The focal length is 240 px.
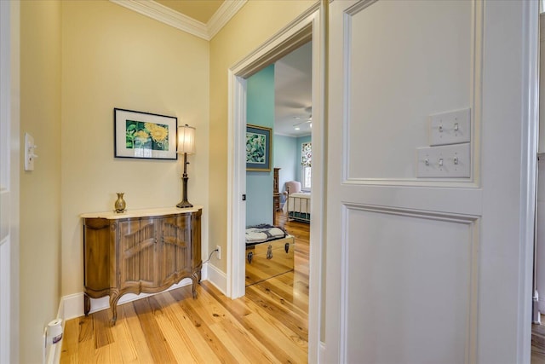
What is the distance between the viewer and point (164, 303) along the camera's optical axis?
2.08m

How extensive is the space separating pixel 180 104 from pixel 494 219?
2.48 meters

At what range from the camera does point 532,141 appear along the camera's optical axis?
684mm

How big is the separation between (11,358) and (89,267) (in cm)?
142

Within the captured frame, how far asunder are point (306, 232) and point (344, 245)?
3780 millimetres

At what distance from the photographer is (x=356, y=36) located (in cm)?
113

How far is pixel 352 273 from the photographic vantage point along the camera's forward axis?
1.15 meters

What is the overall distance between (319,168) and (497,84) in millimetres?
786

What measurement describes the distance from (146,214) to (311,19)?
1.81 m

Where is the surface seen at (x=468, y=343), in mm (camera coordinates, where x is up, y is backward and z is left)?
(-539, -789, -654)

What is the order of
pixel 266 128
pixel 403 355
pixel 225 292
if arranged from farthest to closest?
pixel 266 128 → pixel 225 292 → pixel 403 355

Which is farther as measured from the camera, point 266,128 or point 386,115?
point 266,128

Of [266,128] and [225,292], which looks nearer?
[225,292]

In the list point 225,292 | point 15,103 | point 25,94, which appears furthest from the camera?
point 225,292

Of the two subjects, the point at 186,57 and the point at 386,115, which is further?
the point at 186,57

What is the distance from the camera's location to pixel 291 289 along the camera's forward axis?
2363 millimetres

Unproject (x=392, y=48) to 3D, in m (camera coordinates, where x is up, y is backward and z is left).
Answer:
(0.56, -1.00, -0.51)

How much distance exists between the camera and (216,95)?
2.42 meters

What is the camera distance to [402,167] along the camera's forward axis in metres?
0.97

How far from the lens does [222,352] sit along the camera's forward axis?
59.0 inches

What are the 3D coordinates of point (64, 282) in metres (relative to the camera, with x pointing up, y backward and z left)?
(-0.78, -1.84, 1.62)

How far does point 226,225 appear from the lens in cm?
225

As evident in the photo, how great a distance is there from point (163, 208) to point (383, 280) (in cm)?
196
